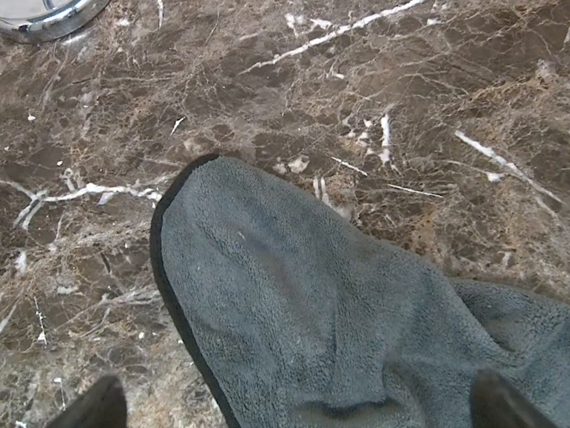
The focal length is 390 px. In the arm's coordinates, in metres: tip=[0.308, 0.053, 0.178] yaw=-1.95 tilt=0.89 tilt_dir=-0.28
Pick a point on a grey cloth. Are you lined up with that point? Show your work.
Grey cloth: pixel (315, 309)
Spot straight below the gripper: (326, 373)
Offset right in the picture ~ -0.006 m
Offset up in the picture ~ 0.035 m
Picture right, in the arm's axes = (cos(yaw), sin(yaw)) = (cos(-1.95), sin(-1.95)) = (-0.370, -0.929)
Picture up, in the arm's axes = (-sin(yaw), cos(yaw)) = (0.929, -0.370)
Move = offset right * picture right + offset up * picture up = -0.006 * (-0.370, -0.929) + 0.035 * (0.929, -0.370) = (0.035, -0.007) m
Goal = tip + move = (0.308, 0.053) + (0.035, -0.007) = (0.343, 0.046) m
Length of the move = sqrt(0.035**2 + (-0.007)**2) = 0.036 m
Lined up (within 0.02 m)? 0.036 >= 0.02, so no
